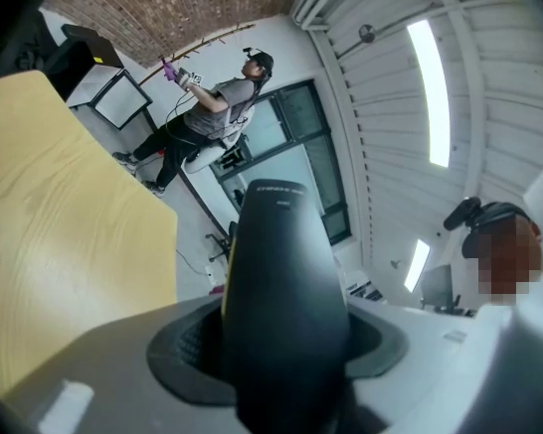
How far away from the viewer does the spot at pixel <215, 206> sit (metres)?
2.46 metres
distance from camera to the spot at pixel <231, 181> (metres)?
2.50 metres
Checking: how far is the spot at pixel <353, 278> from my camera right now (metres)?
3.92 metres
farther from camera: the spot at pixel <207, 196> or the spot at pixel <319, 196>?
the spot at pixel <319, 196>
